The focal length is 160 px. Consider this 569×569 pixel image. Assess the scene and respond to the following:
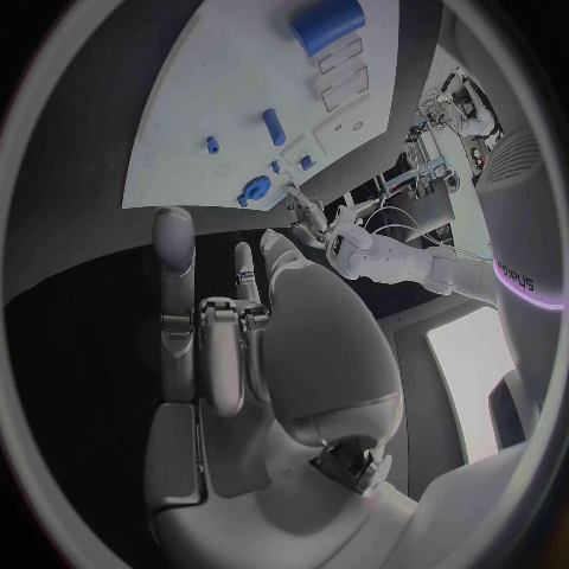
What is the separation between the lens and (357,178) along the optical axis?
559 millimetres

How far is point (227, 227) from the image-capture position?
466 mm

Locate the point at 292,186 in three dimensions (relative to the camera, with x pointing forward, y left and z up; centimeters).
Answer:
(37.9, -3.1, 20.0)

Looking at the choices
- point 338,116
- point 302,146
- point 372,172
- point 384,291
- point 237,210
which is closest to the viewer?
point 338,116

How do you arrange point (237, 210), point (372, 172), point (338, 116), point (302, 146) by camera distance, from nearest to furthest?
1. point (338, 116)
2. point (302, 146)
3. point (237, 210)
4. point (372, 172)

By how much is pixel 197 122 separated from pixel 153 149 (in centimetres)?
6.0

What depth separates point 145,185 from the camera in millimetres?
157

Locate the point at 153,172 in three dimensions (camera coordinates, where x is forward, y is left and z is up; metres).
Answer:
(0.149, 0.165, 0.117)

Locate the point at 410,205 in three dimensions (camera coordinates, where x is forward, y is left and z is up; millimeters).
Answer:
(1146, -1240, 598)

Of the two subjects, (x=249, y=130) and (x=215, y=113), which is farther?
(x=249, y=130)

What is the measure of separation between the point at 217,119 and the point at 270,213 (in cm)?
43.4

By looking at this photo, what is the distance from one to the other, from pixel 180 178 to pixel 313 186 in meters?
0.412

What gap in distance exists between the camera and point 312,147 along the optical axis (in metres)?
0.266

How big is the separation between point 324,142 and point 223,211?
26.5cm

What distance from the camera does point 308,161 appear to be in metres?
0.285

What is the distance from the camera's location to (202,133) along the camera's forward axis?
0.135 m

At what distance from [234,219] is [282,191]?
15.7 cm

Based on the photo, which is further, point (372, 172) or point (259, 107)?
point (372, 172)

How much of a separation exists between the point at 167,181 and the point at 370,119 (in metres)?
0.367

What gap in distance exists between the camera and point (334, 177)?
0.471m

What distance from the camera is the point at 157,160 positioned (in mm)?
138

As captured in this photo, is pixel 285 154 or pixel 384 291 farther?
pixel 384 291

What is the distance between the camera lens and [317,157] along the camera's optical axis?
30.5 cm
